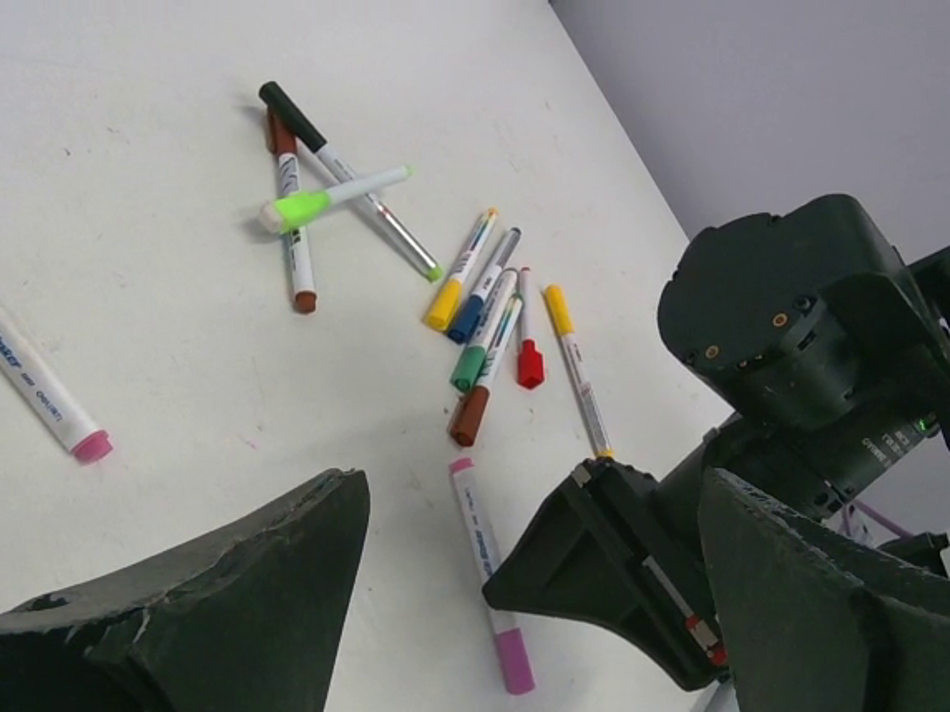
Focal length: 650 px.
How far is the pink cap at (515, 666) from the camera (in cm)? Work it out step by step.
True size ≈ 3.0 cm
Edges: (507, 631), (522, 692)
Apparent size = √((522 - 507)² + (692 - 631)²) = 63 px
Distance from the camera = focal length · true size / apparent size = 650 · 3.0 / 63 = 31.0 cm
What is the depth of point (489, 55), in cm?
61.8
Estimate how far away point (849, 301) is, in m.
0.19
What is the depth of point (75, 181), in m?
0.28
